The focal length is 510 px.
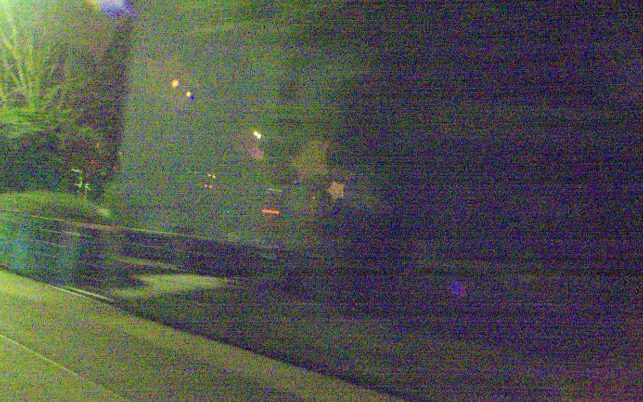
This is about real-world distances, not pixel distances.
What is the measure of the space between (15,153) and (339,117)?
15027 millimetres

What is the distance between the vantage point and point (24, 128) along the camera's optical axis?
1805 centimetres

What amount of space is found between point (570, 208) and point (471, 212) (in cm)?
334

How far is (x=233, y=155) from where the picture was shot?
13710 mm

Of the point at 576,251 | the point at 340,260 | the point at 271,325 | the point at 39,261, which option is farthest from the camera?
the point at 576,251

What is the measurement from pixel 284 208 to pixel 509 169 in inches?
219

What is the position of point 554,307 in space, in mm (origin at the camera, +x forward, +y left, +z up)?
(11010, -5276, -2298)

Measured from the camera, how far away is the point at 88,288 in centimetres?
839

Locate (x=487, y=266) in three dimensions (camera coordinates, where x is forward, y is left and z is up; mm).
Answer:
(9515, -3185, -1186)

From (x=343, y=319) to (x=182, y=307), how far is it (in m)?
2.26

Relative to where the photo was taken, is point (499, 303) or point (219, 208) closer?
point (499, 303)

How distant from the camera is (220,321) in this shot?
23.2ft

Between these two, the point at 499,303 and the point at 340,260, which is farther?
the point at 499,303

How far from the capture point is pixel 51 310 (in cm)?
686

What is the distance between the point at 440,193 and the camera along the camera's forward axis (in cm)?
1208

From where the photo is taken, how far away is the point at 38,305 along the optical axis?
7116 millimetres

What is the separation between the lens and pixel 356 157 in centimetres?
587

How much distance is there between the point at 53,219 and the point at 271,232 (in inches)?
183

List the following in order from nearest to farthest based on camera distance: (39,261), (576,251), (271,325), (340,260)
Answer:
(271,325) < (340,260) < (39,261) < (576,251)

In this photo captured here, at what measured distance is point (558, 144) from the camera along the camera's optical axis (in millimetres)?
7020

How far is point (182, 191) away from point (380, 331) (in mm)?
8676

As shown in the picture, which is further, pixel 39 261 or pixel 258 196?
pixel 258 196

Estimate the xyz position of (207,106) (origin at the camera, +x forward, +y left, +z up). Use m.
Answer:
(14.08, 2.95, 2.35)
